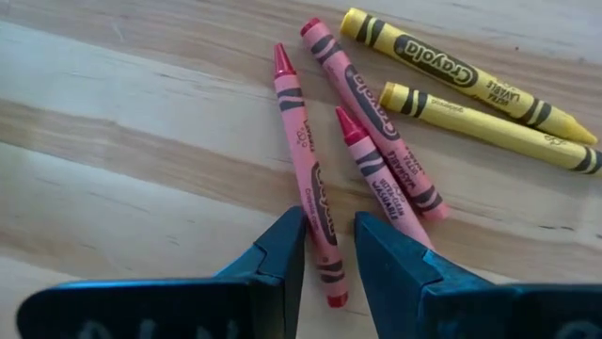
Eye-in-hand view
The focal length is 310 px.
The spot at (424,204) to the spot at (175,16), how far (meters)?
0.097 metres.
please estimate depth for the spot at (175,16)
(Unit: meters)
0.094 metres.
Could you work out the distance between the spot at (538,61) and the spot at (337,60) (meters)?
0.062 metres.
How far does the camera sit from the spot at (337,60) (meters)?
0.090 metres.
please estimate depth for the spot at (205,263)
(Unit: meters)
0.102 metres.
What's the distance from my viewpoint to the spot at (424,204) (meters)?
0.094 metres.
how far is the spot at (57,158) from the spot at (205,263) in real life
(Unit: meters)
0.060 metres.
